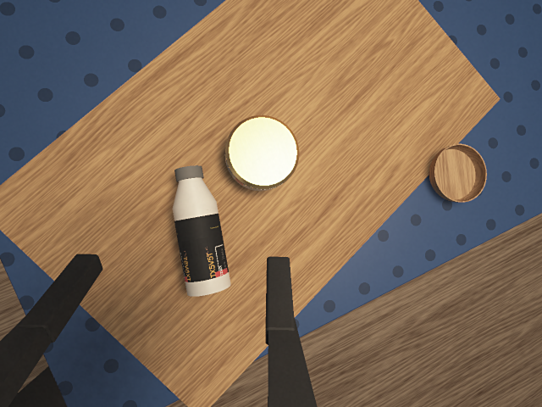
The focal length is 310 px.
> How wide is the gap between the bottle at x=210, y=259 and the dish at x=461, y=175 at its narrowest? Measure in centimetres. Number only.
28.1
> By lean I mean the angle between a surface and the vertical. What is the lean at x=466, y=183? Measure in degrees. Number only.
90
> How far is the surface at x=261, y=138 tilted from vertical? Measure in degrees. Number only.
90
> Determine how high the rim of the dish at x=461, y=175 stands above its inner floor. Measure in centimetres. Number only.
1.4
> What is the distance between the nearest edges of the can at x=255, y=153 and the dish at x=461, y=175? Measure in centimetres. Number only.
18.5
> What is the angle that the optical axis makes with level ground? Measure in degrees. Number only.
81
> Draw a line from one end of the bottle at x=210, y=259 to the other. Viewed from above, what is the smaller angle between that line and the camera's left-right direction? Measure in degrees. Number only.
80
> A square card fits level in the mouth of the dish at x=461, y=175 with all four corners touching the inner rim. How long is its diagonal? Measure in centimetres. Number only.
7.5
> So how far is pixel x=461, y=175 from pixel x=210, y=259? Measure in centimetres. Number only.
35.3
